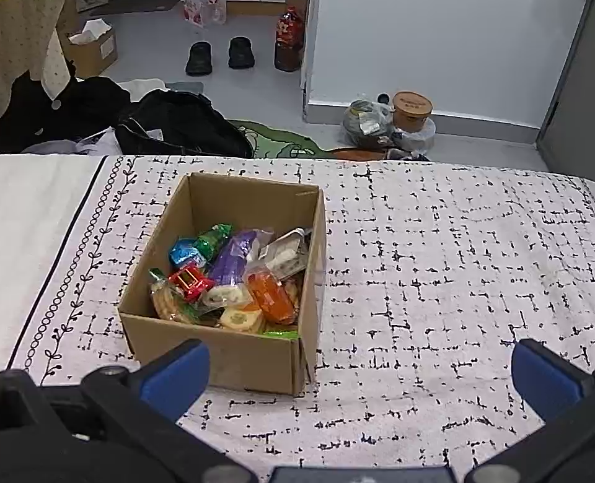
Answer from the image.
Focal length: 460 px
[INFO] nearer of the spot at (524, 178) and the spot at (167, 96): the spot at (524, 178)
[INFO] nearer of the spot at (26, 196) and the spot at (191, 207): the spot at (191, 207)
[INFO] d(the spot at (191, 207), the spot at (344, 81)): 3.9 ft
